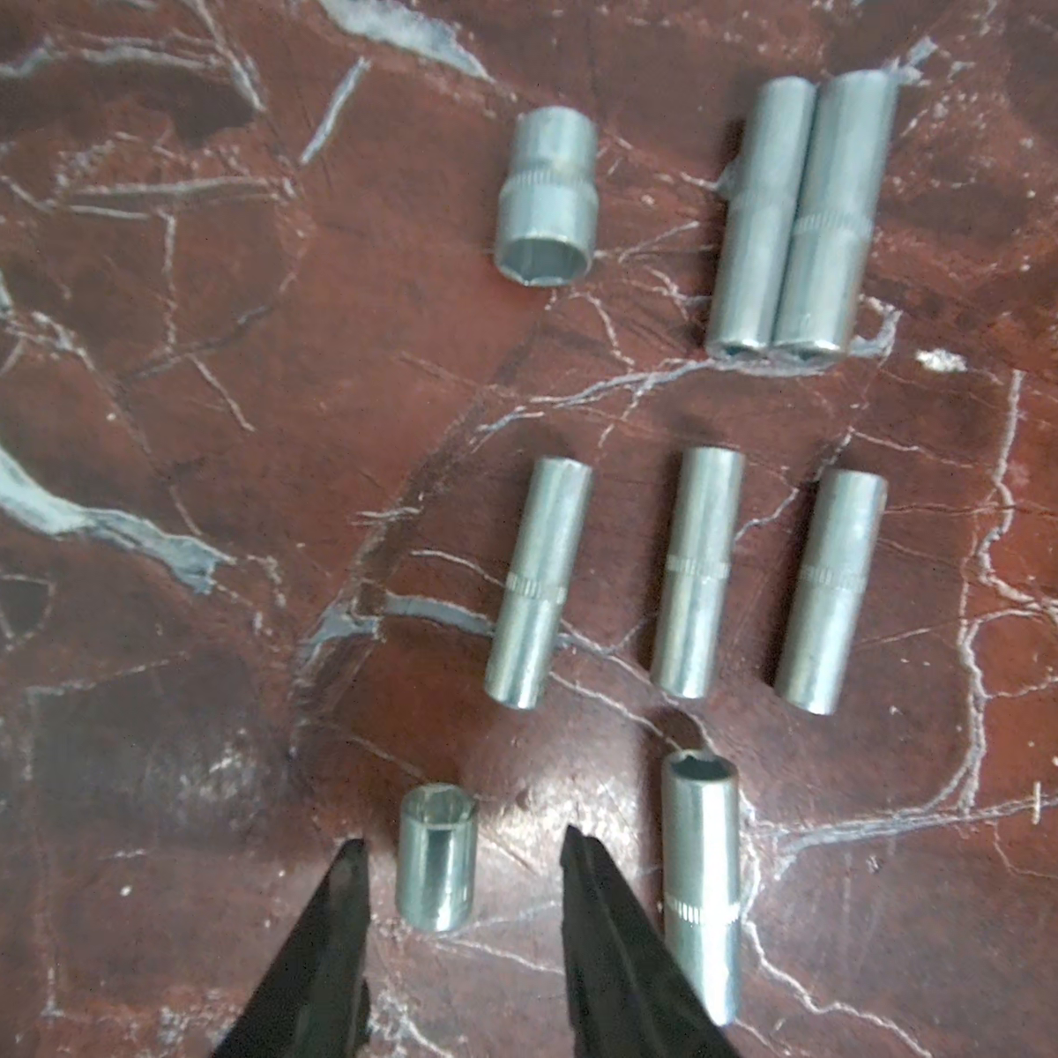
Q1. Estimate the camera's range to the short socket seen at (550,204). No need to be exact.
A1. 10 cm

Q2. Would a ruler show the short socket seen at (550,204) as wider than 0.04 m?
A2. No

